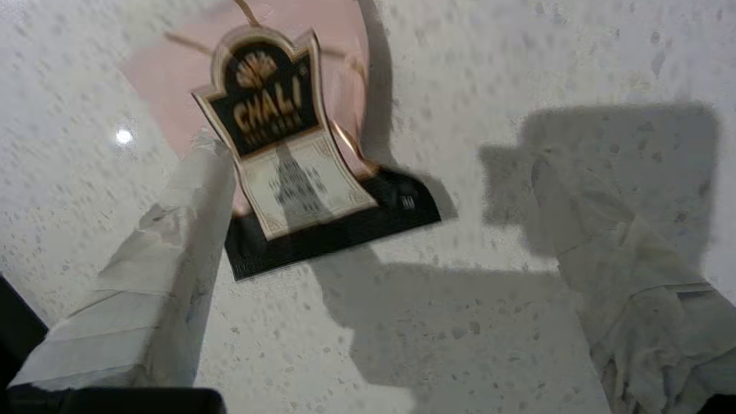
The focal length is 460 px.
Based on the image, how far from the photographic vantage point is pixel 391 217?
0.14 metres

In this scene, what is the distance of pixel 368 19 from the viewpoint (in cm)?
13.3

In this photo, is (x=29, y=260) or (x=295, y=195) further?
(x=29, y=260)

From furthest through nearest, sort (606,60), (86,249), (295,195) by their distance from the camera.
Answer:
(86,249) > (295,195) > (606,60)

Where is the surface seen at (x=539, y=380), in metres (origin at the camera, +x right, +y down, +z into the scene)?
(0.058, 0.058, 0.161)

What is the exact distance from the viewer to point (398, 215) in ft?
0.45

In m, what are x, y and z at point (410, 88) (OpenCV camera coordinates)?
(0.012, -0.035, 0.137)

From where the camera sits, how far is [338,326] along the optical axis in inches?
6.89

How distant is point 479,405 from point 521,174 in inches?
3.44

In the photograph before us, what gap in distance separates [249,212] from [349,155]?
0.05 m

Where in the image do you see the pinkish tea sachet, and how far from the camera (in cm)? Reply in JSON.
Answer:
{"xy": [287, 140], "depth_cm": 14.3}

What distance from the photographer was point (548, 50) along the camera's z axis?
0.12 meters

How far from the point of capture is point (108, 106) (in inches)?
6.50

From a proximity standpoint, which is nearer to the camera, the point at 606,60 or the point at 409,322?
the point at 606,60

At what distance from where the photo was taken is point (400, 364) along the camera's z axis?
6.83 inches

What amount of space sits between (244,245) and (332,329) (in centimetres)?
4.6

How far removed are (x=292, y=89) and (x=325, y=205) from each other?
0.04m

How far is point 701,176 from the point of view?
0.415ft
